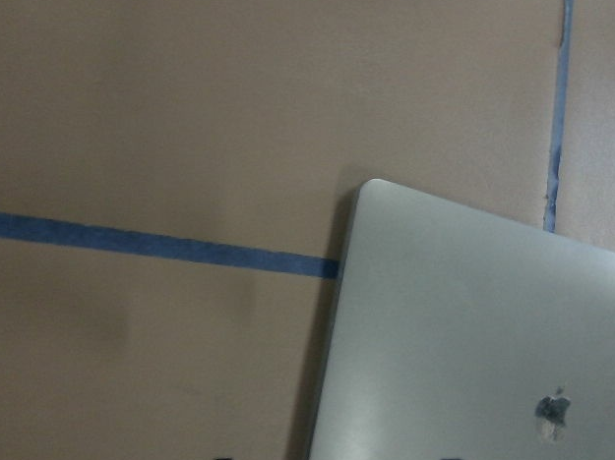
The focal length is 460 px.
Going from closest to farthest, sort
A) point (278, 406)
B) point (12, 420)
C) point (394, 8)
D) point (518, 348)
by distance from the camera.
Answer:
1. point (12, 420)
2. point (278, 406)
3. point (394, 8)
4. point (518, 348)

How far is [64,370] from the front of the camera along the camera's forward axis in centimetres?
18.7

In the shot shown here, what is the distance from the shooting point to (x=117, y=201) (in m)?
0.195

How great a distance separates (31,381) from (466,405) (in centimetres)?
21.7

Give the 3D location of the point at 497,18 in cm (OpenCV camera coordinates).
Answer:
(11.5, -12.9, 27.8)

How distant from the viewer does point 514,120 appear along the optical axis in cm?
28.2

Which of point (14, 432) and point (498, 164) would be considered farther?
point (498, 164)

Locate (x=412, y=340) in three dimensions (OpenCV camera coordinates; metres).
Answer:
(0.056, 0.059, 0.243)

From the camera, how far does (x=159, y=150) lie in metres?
0.202

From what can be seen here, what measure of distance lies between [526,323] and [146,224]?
22.4cm

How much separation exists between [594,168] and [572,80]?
0.061 metres

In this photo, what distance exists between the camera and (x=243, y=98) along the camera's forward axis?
0.711ft

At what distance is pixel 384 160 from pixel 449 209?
0.046 metres

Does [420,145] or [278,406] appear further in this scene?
[420,145]

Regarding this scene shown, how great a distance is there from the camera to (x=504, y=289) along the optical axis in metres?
0.269

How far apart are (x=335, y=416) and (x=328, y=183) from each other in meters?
0.116

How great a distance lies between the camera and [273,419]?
0.221 meters

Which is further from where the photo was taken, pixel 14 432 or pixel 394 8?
pixel 394 8

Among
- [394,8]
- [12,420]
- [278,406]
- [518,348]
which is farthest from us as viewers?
[518,348]

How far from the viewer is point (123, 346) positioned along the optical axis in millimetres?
196

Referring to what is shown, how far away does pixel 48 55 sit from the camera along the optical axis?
7.30 inches

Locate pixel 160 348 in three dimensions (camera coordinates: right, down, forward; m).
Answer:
(-0.065, 0.052, 0.201)

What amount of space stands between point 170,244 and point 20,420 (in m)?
0.091
